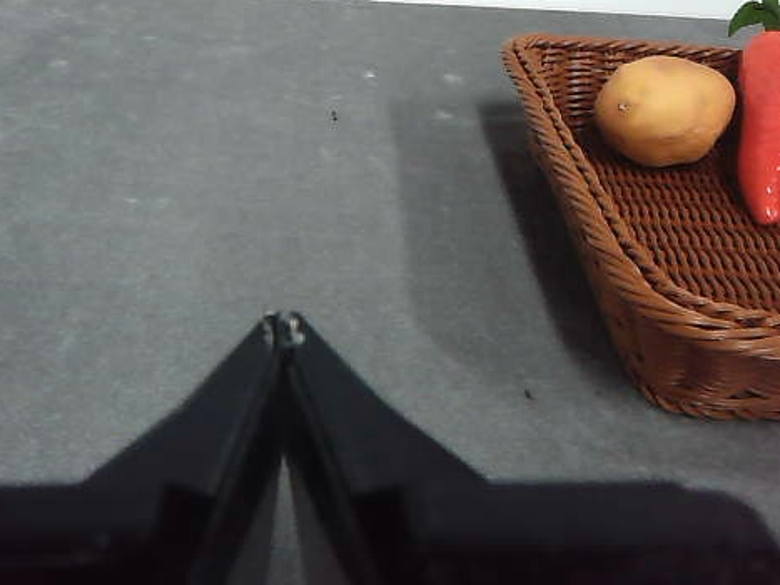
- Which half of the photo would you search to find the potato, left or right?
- Right
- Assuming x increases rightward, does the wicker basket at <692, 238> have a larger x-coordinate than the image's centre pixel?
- Yes
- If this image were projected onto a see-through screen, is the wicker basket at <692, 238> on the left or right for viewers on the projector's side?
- Right
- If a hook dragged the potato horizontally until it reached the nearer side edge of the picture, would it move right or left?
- Right
